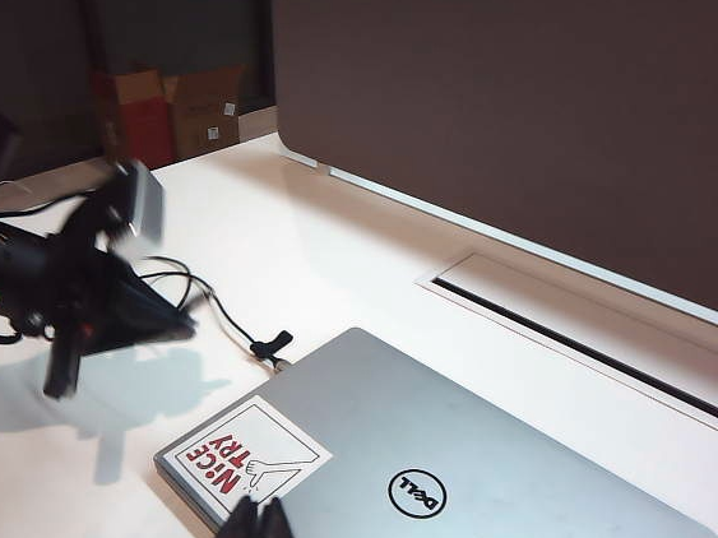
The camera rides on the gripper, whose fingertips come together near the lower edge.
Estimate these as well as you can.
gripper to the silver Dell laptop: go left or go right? right
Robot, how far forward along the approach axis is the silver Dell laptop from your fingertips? 21.6 cm
